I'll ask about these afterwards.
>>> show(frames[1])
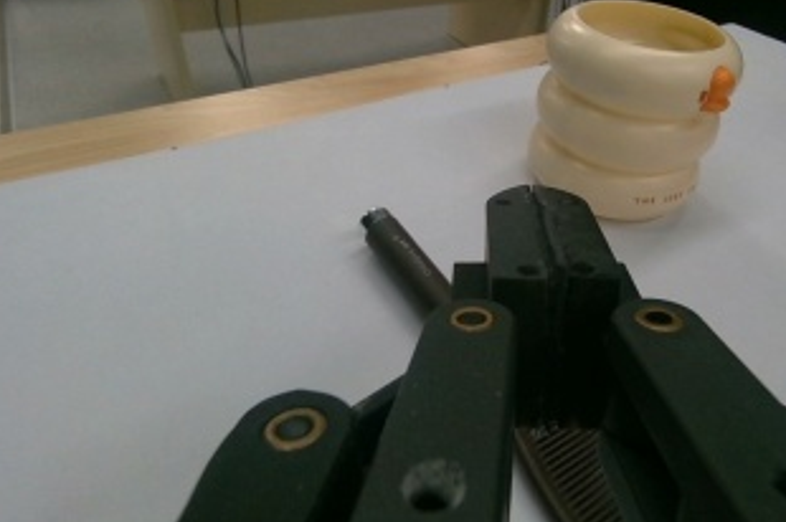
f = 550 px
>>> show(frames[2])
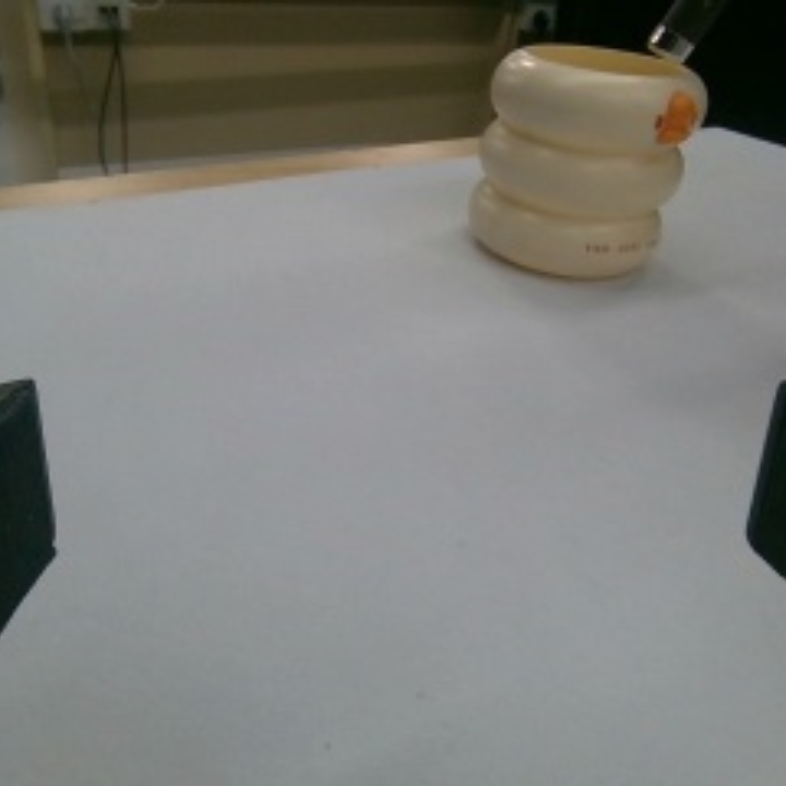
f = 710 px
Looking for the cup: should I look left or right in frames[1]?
right
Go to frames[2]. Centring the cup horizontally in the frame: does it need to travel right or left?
left
